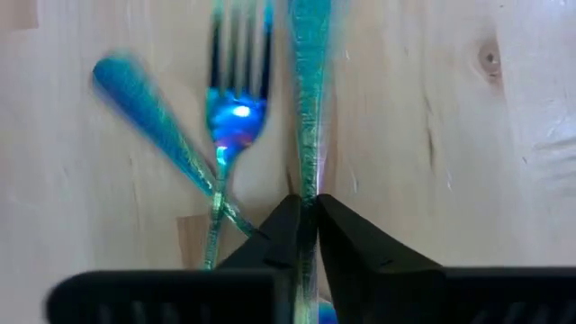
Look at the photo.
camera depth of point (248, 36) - 11.2 cm
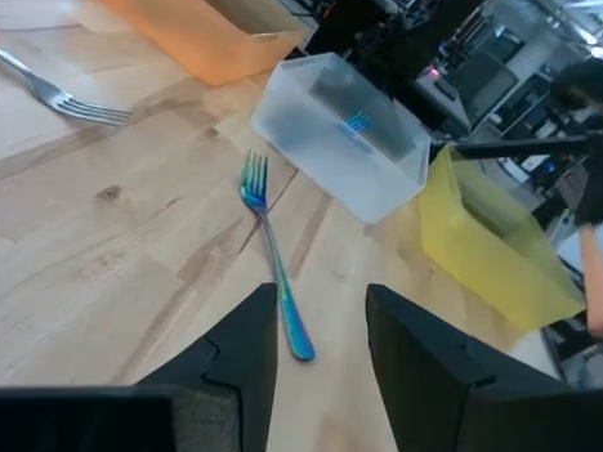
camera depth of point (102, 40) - 36.2 cm
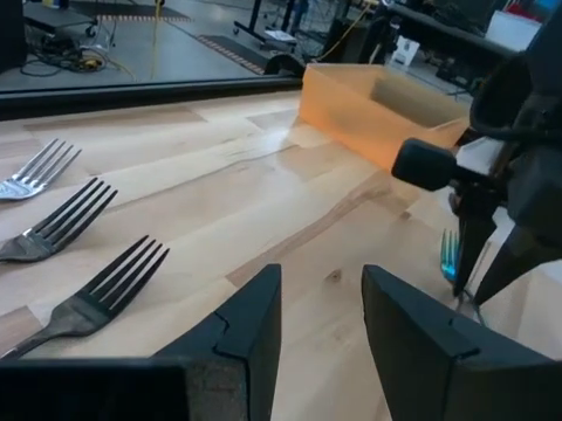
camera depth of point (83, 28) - 306.9 cm
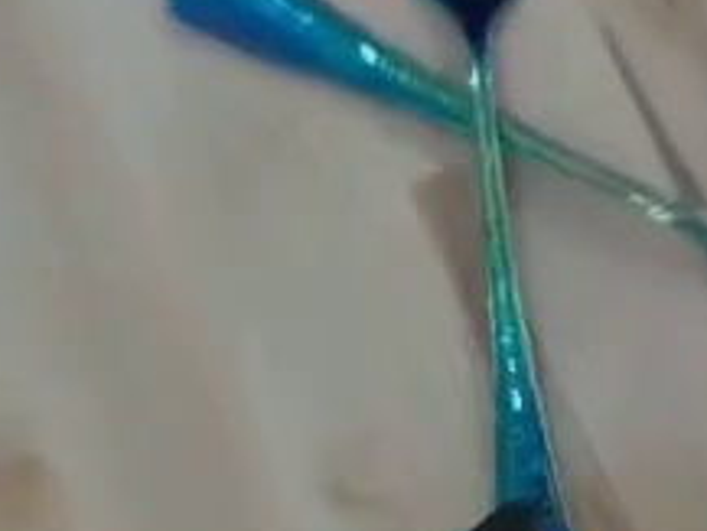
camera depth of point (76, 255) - 21.9 cm
